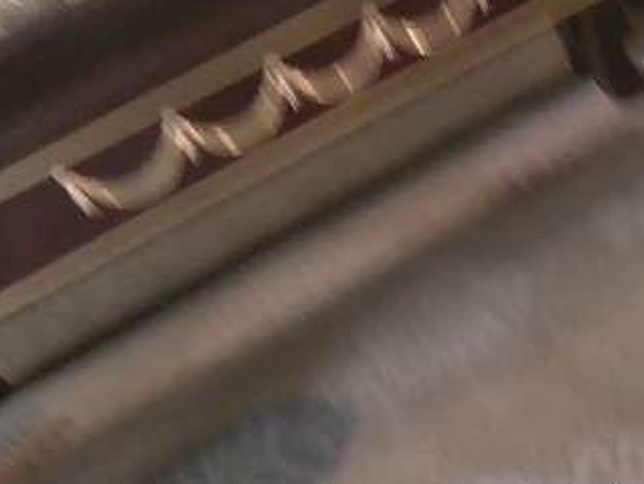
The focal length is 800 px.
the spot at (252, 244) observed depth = 85.3in
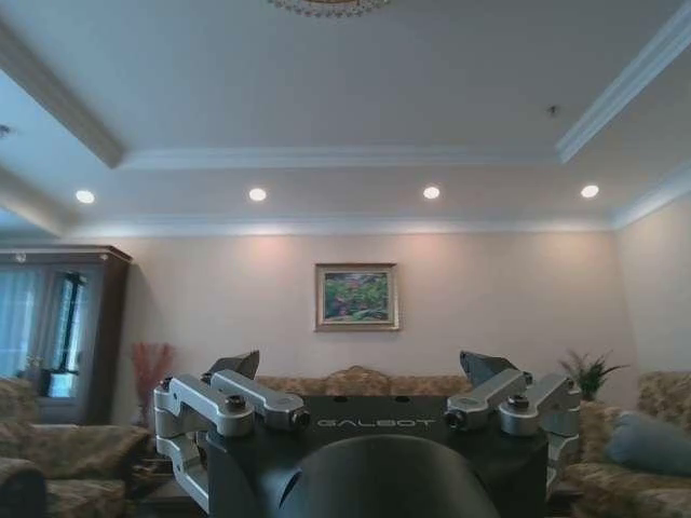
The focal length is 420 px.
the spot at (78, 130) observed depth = 110.4in
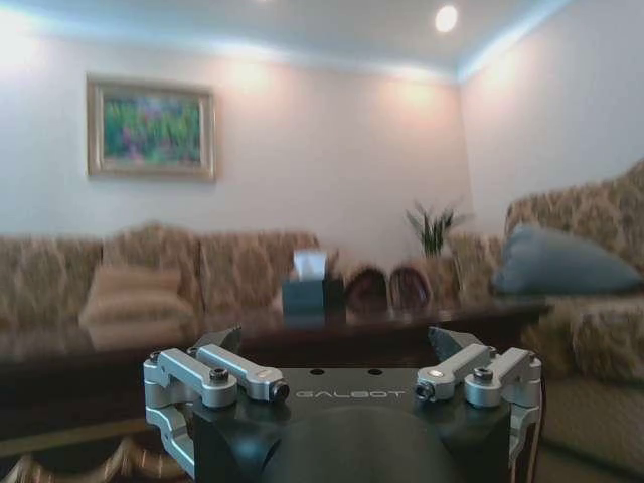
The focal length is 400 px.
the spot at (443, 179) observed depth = 133.8in
